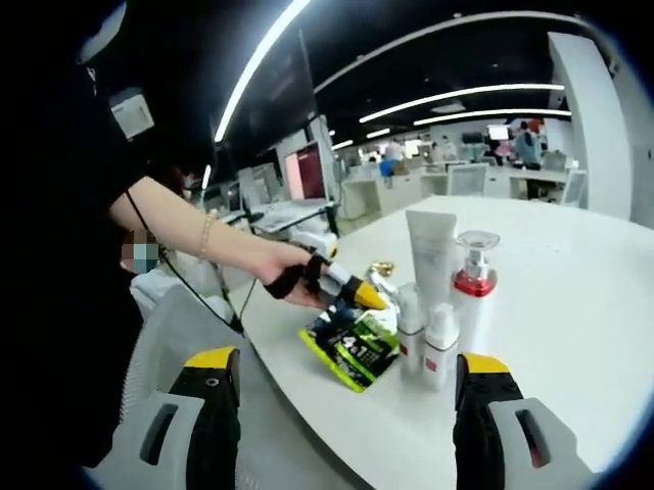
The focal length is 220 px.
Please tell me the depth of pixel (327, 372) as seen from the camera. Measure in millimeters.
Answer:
about 263 mm
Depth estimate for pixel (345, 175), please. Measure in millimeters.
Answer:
about 3764 mm
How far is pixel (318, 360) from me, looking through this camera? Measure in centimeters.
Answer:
about 28.5 cm
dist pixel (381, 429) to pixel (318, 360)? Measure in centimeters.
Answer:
about 14.3 cm
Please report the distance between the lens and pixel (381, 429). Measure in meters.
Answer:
about 0.167 m
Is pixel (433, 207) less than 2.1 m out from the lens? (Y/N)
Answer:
Y
